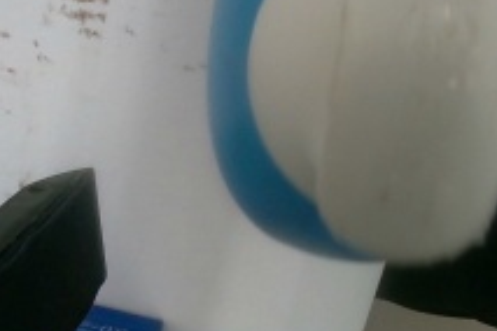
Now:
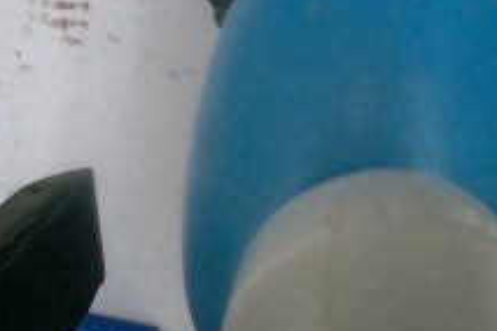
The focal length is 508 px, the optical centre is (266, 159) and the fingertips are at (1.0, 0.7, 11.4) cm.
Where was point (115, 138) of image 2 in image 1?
[127, 131]
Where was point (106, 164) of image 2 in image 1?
[117, 156]
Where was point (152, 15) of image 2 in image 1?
[169, 10]
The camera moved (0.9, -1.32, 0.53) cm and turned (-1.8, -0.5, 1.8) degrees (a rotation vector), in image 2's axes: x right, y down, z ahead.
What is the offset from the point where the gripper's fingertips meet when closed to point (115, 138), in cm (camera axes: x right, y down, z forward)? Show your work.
Match in image 1: (127, 131)
Lens distortion: small
Without the rotation = (127, 131) rotated by (1.8, 0.5, -1.8) degrees = (130, 119)
Shift in y = 119 - 138 = -19 px
Pixels from centre = 119 - 159 = -40 px
Depth = (focal length · move down - pixels from centre · move ahead) / shift = (508 · (-1.32) - (-40) · 0.53) / (-19) = (-670.56 - (-21.2)) / (-19) = -649.36 / (-19) = 34.2 cm
Right of the camera = (x - centre x) · depth / focal length = (115 - 266) · 34.2 / 508 = -10.2 cm
Down from the camera = (y - centre y) · depth / focal length = (138 - 159) · 34.2 / 508 = -1.4 cm
From the fingertips = (right, down, depth) - fingertips = (-10.2, -1.4, 34.2) - (1.0, 0.7, 11.4) = (-11.2, -2.1, 22.8) cm
Between the fingers? no
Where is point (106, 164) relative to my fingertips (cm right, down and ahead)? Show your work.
Match in image 1: (117, 156)
Lens distortion: small
Without the rotation = (117, 156) rotated by (1.8, 0.5, -1.8) degrees = (121, 145)
Shift in y = 145 - 164 = -19 px
Pixels from centre = 145 - 159 = -14 px
Depth = (focal length · move down - pixels from centre · move ahead) / shift = (508 · (-1.32) - (-14) · 0.53) / (-19) = (-670.56 - (-7.42)) / (-19) = -663.14 / (-19) = 34.9 cm
Right of the camera = (x - centre x) · depth / focal length = (106 - 266) · 34.9 / 508 = -11.0 cm
Down from the camera = (y - centre y) · depth / focal length = (164 - 159) · 34.9 / 508 = 0.3 cm
From the fingertips = (right, down, depth) - fingertips = (-11.0, 0.3, 34.9) - (1.0, 0.7, 11.4) = (-12.0, -0.4, 23.5) cm
Between the fingers? no
